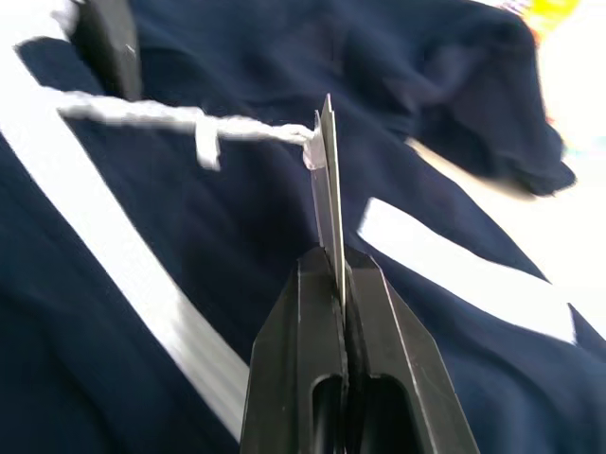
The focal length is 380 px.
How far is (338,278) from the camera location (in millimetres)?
72

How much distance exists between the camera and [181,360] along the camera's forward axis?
91 millimetres

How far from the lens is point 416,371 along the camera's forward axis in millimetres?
58

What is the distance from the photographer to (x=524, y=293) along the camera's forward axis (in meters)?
0.178

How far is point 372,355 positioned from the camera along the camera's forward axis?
5.8 centimetres

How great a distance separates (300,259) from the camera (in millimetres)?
80

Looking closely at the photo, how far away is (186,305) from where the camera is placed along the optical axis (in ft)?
0.326

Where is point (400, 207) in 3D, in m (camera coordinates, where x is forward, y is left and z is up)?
(0.177, -0.048, 0.009)

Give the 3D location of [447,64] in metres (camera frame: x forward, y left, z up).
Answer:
(0.224, -0.090, 0.098)

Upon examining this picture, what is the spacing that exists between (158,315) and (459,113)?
0.229 meters

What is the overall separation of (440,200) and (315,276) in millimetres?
138

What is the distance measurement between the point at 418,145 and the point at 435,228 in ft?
0.337

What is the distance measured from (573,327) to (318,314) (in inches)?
6.75

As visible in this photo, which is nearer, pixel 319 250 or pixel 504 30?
pixel 319 250

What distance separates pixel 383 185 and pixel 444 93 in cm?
9.7

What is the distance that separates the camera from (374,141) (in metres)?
0.190

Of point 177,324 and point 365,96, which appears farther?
point 365,96

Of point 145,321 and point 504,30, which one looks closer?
point 145,321

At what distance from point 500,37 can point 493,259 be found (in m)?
0.131

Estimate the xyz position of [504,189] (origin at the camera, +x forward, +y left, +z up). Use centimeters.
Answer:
(27.6, -15.3, 2.8)

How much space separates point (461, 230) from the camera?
186 millimetres

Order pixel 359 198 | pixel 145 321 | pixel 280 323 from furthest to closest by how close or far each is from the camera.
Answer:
pixel 359 198, pixel 145 321, pixel 280 323

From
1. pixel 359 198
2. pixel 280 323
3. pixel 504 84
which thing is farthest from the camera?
pixel 504 84
